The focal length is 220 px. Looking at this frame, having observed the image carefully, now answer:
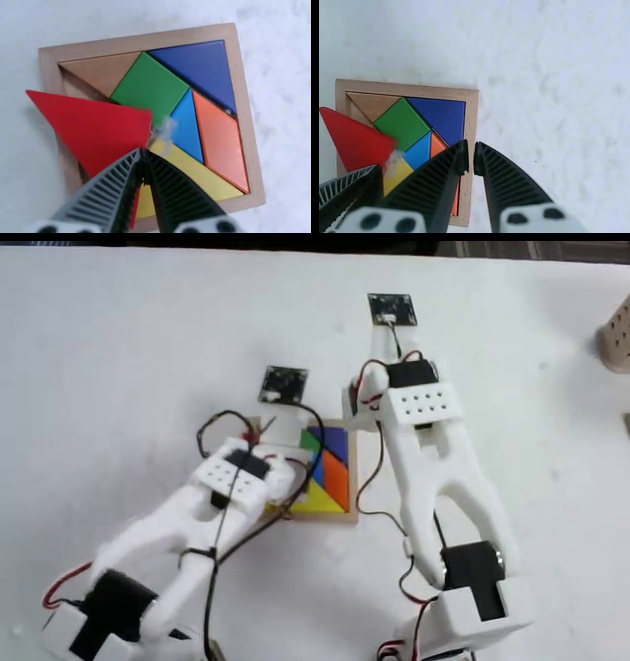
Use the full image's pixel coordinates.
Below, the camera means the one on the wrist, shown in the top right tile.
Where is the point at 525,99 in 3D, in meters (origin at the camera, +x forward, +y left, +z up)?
(0.178, -0.043, 0.011)

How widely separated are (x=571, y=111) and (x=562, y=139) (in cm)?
2.4

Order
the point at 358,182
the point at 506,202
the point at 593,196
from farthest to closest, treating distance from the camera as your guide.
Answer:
the point at 593,196 → the point at 358,182 → the point at 506,202

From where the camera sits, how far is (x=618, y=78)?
16.8 centimetres

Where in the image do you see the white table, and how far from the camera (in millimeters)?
[553,72], 172 millimeters

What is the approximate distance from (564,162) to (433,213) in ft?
0.447

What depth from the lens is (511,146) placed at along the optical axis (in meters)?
0.185

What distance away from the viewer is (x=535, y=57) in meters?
0.172

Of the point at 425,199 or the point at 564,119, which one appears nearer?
the point at 425,199

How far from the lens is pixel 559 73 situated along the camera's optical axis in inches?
6.77

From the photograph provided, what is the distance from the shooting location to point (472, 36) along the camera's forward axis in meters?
0.174

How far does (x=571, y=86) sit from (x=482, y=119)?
0.245 feet

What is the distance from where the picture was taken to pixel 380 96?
0.190 metres

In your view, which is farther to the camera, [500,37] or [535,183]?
[500,37]

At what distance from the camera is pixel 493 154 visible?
0.388ft

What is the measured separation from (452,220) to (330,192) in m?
0.105

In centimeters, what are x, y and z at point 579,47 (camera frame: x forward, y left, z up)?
(16.7, -8.2, 5.0)

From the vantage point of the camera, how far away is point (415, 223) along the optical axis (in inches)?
2.93
